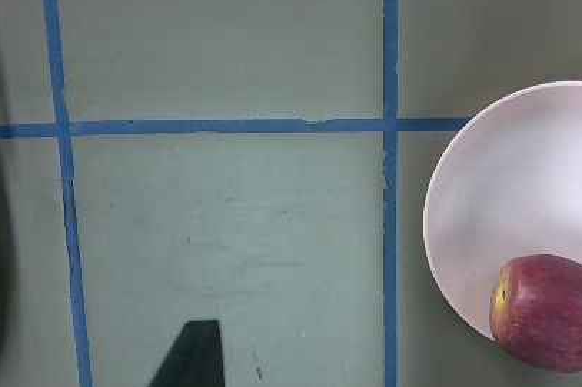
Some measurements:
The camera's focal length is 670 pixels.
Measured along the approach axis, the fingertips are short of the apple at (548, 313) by 25.0 centimetres.
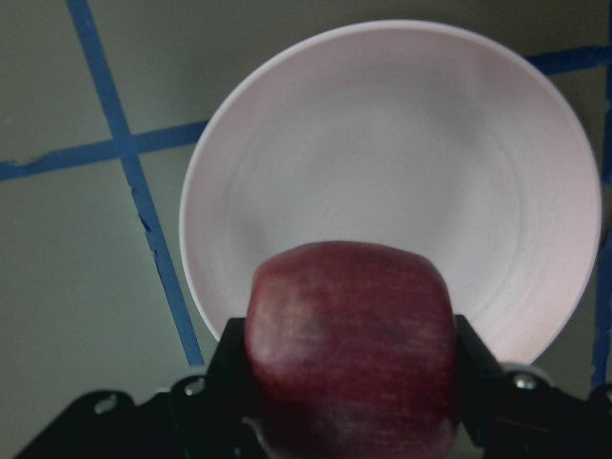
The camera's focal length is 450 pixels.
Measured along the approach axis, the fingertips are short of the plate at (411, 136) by 7.2 centimetres.
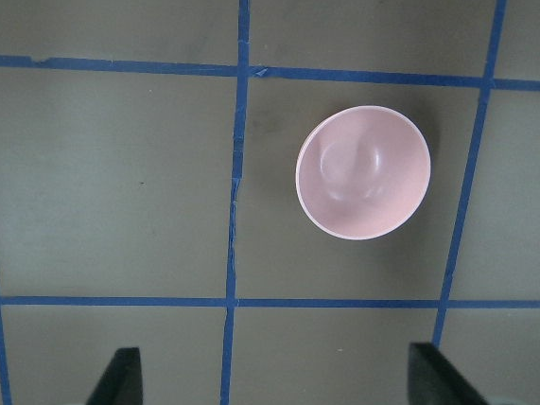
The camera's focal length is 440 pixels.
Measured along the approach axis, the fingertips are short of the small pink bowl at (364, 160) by 27.5 centimetres.
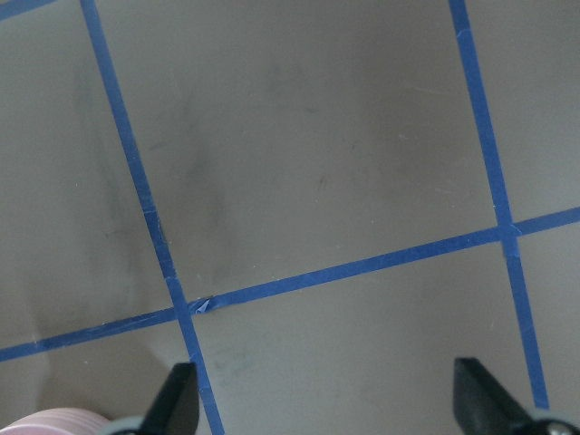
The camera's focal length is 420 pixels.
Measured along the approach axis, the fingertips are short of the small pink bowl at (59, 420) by 10.8 centimetres.
